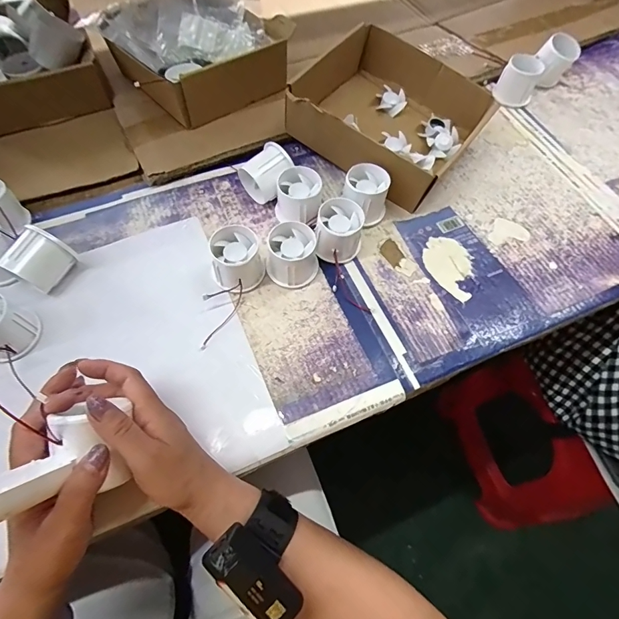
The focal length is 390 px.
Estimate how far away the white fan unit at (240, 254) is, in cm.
41.5
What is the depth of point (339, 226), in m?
0.41
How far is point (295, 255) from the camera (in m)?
0.40
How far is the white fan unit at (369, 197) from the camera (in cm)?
46.6
